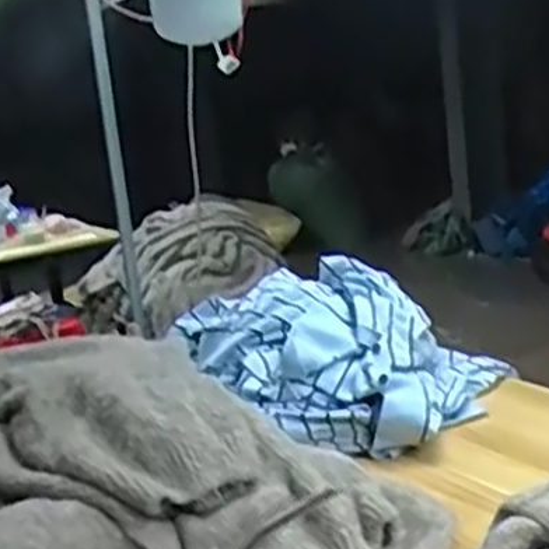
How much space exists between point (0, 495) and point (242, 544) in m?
0.231

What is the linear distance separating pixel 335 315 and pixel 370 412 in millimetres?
163

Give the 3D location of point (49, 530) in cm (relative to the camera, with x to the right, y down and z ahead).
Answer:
(-19.1, 21.9, 80.4)

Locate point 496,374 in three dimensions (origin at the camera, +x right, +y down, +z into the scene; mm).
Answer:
(361, 163, 1493)

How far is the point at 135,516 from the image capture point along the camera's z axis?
2.754ft

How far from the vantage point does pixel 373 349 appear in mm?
1302

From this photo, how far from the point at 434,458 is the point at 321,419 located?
173mm

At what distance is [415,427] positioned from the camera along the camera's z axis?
126.3cm

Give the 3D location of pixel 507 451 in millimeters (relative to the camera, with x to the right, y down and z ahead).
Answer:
(340, 259, 1337)

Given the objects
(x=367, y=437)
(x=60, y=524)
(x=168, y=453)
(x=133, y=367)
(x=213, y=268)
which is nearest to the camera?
(x=60, y=524)

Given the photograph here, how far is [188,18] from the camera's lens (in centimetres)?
120.9

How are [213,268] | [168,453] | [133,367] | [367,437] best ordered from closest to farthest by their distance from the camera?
1. [168,453]
2. [133,367]
3. [367,437]
4. [213,268]

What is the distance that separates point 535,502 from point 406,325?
18.39 inches

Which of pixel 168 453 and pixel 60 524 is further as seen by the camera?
pixel 168 453

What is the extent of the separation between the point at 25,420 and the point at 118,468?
5.13 inches

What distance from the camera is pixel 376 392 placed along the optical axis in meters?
1.260

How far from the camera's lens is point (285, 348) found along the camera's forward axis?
1.295 meters

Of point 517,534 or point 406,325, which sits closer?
point 517,534

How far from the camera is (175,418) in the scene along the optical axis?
92.9cm

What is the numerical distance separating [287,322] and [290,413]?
0.483ft

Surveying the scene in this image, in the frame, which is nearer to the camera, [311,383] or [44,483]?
[44,483]

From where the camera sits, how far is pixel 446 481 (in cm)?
125.1

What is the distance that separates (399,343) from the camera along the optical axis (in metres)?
1.318
